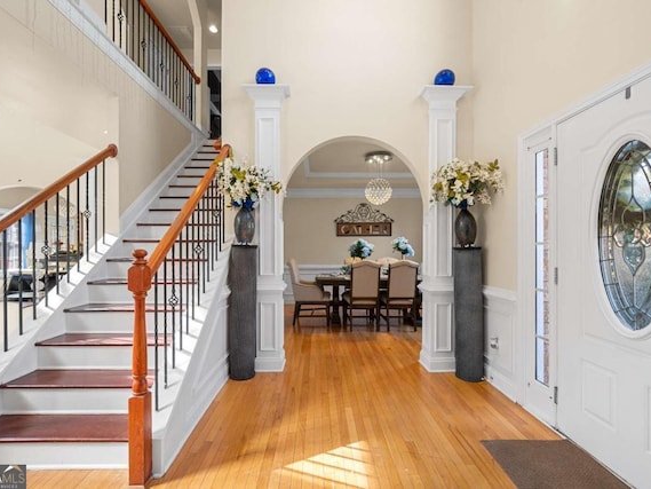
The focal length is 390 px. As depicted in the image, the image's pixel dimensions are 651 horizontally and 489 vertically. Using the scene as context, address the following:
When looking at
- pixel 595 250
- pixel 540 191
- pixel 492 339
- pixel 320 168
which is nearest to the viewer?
pixel 595 250

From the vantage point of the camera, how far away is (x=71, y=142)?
14.2 feet

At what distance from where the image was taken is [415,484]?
2037 mm

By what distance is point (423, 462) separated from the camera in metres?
2.26

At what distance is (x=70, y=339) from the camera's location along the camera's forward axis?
2.74 meters

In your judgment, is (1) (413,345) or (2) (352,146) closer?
(1) (413,345)

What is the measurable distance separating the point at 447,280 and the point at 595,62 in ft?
7.11

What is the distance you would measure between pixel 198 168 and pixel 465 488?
5031 mm

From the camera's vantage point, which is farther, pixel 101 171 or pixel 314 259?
pixel 314 259

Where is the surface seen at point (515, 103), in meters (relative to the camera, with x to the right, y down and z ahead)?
(1.56, -1.16, 3.22)

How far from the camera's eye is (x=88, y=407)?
2.35 metres

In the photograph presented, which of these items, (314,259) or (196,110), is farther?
(314,259)

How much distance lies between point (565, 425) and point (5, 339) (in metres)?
3.67

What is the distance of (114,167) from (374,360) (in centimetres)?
337

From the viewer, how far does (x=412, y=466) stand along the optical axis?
7.25 feet

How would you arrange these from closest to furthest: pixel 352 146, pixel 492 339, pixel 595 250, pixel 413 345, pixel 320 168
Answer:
pixel 595 250 < pixel 492 339 < pixel 413 345 < pixel 352 146 < pixel 320 168

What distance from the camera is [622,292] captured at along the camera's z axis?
2150 millimetres

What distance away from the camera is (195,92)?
22.3ft

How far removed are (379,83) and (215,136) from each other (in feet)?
20.5

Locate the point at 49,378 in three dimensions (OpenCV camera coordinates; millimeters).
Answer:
(-1748, 848, 2440)

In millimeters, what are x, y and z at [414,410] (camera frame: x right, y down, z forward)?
(675, 1257, 2963)

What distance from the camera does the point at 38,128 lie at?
14.5 ft

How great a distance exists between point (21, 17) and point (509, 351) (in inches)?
175
